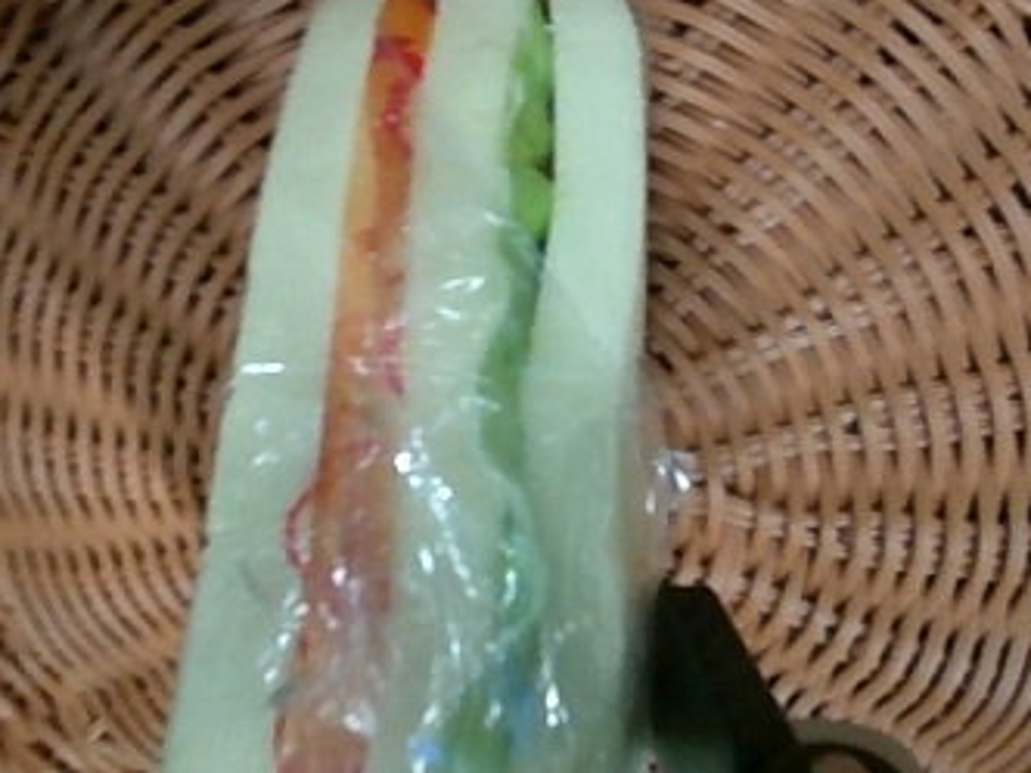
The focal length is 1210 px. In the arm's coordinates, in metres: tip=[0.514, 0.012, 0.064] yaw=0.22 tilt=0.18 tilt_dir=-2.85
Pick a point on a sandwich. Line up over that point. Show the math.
Sandwich: pixel (445, 485)
Where the gripper would land: (329, 603)
Gap right in the picture ≈ 0.018 m
Gap up in the picture ≈ 0.023 m
Picture right, in the arm's axes = (cos(yaw), sin(yaw)) = (cos(0.22), sin(0.22)) = (0.976, 0.218)
Picture up, in the arm's axes = (-sin(yaw), cos(yaw)) = (-0.218, 0.976)
Move = gap right × picture right + gap up × picture up = 0.018 × (0.976, 0.218) + 0.023 × (-0.218, 0.976) = (0.013, 0.026) m
New position = tip + move = (0.514, 0.012) + (0.013, 0.026) = (0.527, 0.038) m
Distance to move = √(0.013² + 0.026²) = 0.029 m
Lined up already (within 0.02 m)? 0.029 ≥ 0.02, so no
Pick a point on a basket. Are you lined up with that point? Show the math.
Basket: pixel (967, 234)
Where the gripper would land: (329, 603)
Gap right in the picture ≈ 0.094 m
Gap up in the picture ≈ 0.041 m
Picture right, in the arm's axes = (cos(yaw), sin(yaw)) = (cos(0.22), sin(0.22)) = (0.976, 0.218)
Picture up, in the arm's axes = (-sin(yaw), cos(yaw)) = (-0.218, 0.976)
Move = gap right × picture right + gap up × picture up = 0.094 × (0.976, 0.218) + 0.041 × (-0.218, 0.976) = (0.083, 0.061) m
New position = tip + move = (0.514, 0.012) + (0.083, 0.061) = (0.597, 0.073) m
Distance to move = √(0.083² + 0.061²) = 0.103 m
Lined up (within 0.02 m)? 0.103 ≥ 0.02, so no
